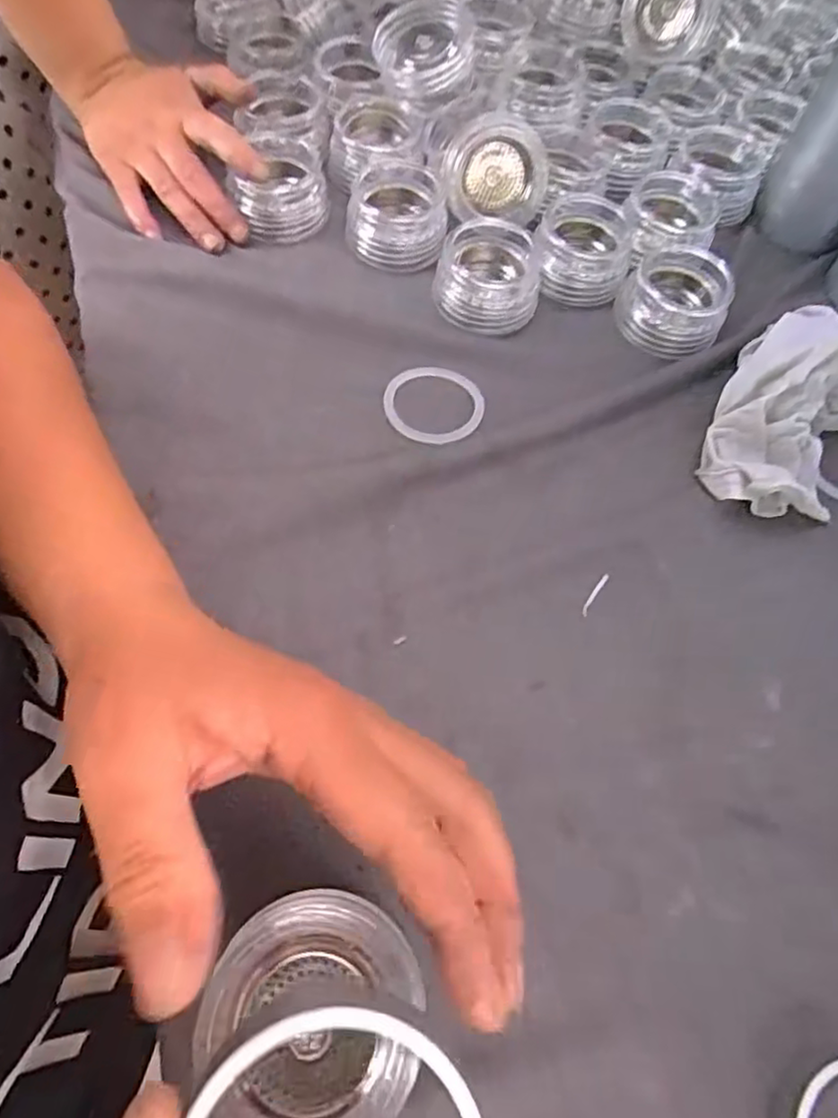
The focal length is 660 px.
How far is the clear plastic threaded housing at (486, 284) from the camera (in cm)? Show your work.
Edge pixels: (486, 218), (486, 336)
True size ≈ 7.1 cm
Apparent size = 336 − 218 = 118 px
Distance = focal length × true size ÷ apparent size = 660 × 7.1 ÷ 118 = 39.7 cm
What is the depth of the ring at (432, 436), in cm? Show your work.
Edge pixels: (382, 406), (485, 406)
True size ≈ 5.7 cm
Apparent size = 485 − 382 = 103 px
Distance = focal length × true size ÷ apparent size = 660 × 5.7 ÷ 103 = 36.5 cm
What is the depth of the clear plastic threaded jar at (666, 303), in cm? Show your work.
Edge pixels: (614, 301), (732, 301)
True size ≈ 7.0 cm
Apparent size = 732 − 614 = 118 px
Distance = focal length × true size ÷ apparent size = 660 × 7.0 ÷ 118 = 39.2 cm
